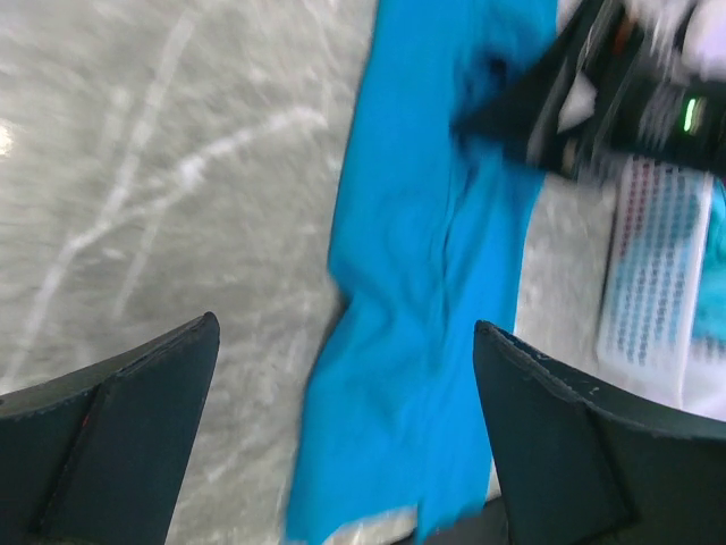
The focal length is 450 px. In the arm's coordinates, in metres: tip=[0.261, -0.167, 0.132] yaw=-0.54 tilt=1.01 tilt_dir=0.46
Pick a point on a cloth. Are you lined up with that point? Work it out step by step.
Cloth: at (432, 210)
Where the gripper would land if lowered straight down: (206, 292)
Error right in the image ~ 0.165 m
Error up in the image ~ 0.052 m
Image right, in the arm's axes = (cos(yaw), sin(yaw)) = (cos(-0.54), sin(-0.54)) = (0.858, -0.514)
Image up, in the arm's axes = (-sin(yaw), cos(yaw)) = (0.514, 0.858)
Move = error right * image right + error up * image up = 0.165 * (0.858, -0.514) + 0.052 * (0.514, 0.858) = (0.168, -0.040) m
Goal = tip + move = (0.261, -0.167) + (0.168, -0.040) = (0.429, -0.207) m
Length of the move = sqrt(0.168**2 + (-0.040)**2) = 0.173 m
Lined up (within 0.02 m)? 0.173 >= 0.02, so no
